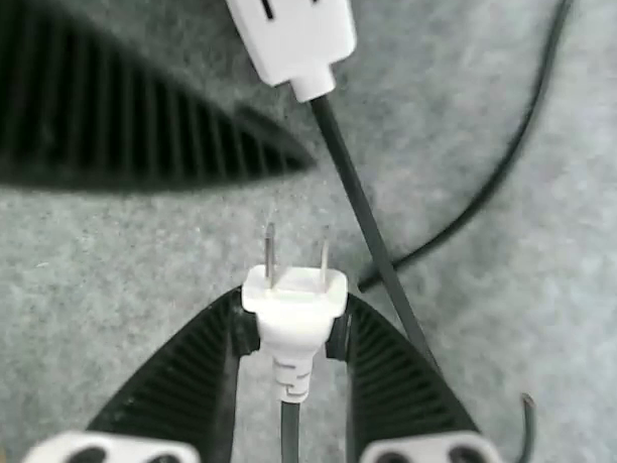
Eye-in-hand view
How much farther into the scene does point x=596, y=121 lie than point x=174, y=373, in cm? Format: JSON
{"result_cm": 7}
